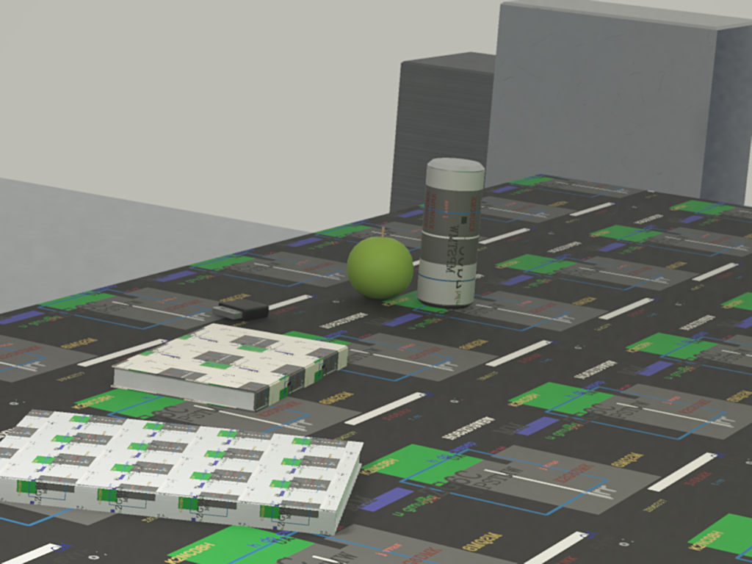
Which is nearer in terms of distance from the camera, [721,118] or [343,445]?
[343,445]

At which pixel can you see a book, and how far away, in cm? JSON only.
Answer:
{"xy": [230, 367], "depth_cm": 179.3}

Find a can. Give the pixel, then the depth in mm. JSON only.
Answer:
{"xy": [450, 233], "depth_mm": 2116}

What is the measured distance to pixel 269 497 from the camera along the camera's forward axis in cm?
147.5

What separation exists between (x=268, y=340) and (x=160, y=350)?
0.338 ft

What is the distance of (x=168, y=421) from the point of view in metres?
1.692

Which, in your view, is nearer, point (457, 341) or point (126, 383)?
point (126, 383)

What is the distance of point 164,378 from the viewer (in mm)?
1759

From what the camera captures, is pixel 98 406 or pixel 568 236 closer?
pixel 98 406

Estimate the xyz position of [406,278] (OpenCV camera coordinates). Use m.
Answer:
(0.028, -0.003, 2.137)

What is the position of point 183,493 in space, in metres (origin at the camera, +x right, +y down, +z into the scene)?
(-0.122, 0.135, 1.469)

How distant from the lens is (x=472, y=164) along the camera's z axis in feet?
6.973

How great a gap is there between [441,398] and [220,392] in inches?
7.25

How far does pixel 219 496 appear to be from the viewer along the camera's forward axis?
1.468 meters

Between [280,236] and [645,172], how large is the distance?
3.700m

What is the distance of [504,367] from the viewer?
1.930 metres

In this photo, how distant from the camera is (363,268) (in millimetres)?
2127

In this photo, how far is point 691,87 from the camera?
3202mm

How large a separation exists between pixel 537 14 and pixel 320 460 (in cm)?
182.2
